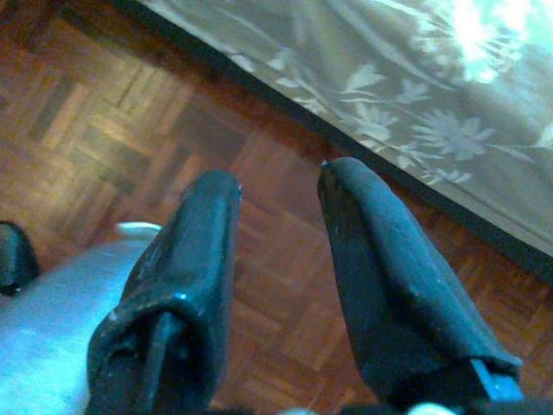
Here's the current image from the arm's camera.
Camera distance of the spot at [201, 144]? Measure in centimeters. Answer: 65.3cm
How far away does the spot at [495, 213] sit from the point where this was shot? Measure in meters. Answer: 0.637m
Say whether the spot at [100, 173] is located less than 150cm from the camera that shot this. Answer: yes
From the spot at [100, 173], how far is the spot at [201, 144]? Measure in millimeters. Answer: 195mm
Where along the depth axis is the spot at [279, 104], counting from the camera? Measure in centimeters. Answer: 64.3cm
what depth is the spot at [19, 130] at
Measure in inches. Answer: 24.7in
